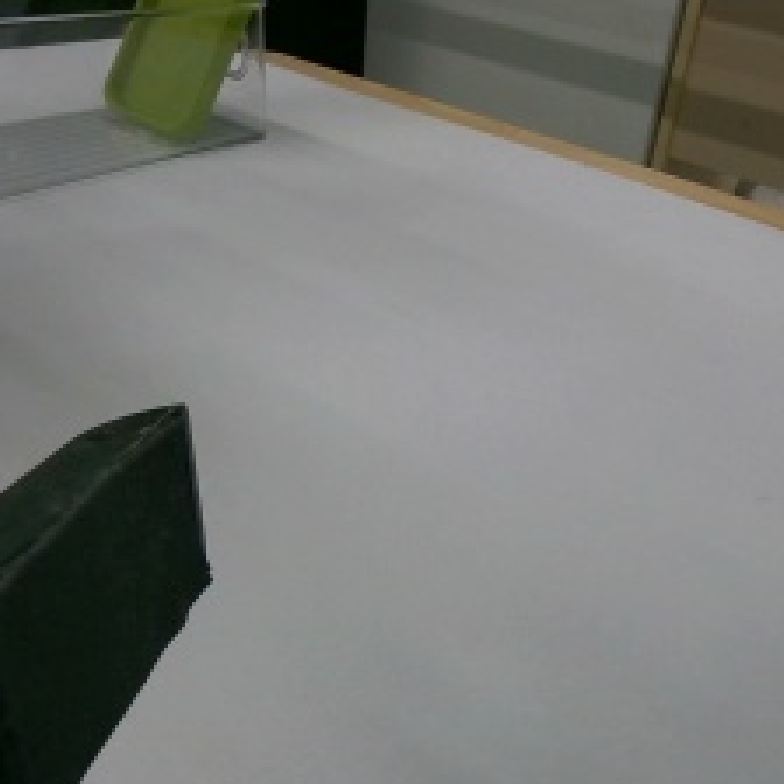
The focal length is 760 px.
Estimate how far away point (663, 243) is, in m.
0.378
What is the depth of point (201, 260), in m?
0.318
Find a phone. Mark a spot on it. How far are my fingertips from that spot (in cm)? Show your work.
Where the fingertips would meet: at (548, 429), depth: about 11.2 cm
Phone: at (187, 33), depth: about 38.5 cm
Forward = object depth - fingertip depth = 38.5 - 11.2 = 27.3 cm
Right of the fingertips: about -16.2 cm
Down from the fingertips: about -18.6 cm
Total distance = sqrt(forward^2 + right^2 + down^2) = sqrt(27.3^2 + (-16.2)^2 + (-18.6)^2) = 36.8 cm
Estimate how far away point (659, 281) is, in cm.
34.3
